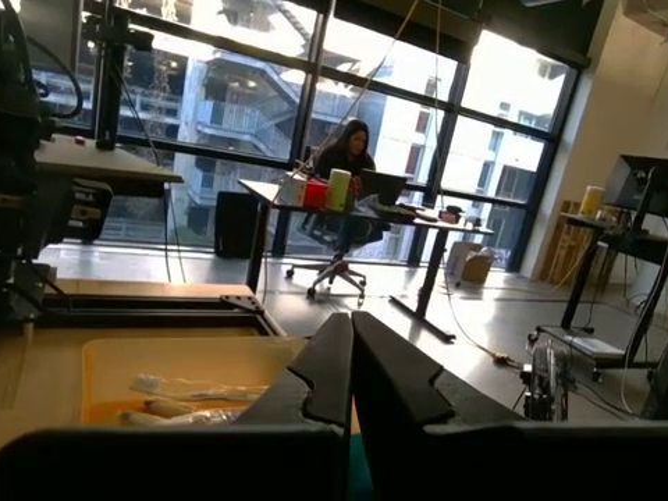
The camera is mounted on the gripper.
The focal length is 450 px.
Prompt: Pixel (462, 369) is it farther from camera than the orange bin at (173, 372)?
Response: Yes.

